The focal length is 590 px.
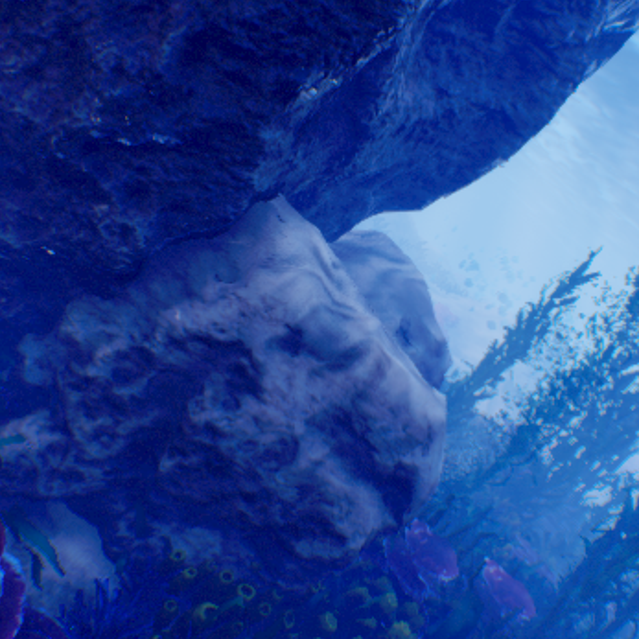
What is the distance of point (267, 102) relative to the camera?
424cm

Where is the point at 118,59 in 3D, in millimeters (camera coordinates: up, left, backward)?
(1782, 1355, -3961)

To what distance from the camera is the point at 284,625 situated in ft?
19.4

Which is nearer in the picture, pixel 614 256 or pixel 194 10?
pixel 194 10

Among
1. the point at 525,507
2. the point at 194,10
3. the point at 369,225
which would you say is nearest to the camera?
the point at 194,10

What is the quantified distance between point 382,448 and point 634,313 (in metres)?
6.44

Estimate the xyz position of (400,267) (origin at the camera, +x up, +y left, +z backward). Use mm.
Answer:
(801, -1234, -8684)

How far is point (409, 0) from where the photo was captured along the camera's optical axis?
3.84 meters

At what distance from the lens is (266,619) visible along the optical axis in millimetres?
6060

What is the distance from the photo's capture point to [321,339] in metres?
5.37

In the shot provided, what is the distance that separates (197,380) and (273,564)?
202cm

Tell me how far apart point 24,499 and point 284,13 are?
460cm

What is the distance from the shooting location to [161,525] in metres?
5.75

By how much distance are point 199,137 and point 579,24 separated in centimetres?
471

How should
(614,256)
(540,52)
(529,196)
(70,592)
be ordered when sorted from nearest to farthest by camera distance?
(70,592) → (540,52) → (614,256) → (529,196)

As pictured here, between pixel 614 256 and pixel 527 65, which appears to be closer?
pixel 527 65

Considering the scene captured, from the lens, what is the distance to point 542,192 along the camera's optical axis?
5665 cm

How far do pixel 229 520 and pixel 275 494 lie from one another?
49 centimetres

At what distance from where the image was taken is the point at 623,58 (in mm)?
19440

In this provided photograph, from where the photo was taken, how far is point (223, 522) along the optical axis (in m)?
5.88

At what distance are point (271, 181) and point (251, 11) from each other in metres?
1.62

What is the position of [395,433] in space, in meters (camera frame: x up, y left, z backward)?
(-1.02, -0.71, -5.50)

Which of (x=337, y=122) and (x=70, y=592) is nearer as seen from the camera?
(x=70, y=592)
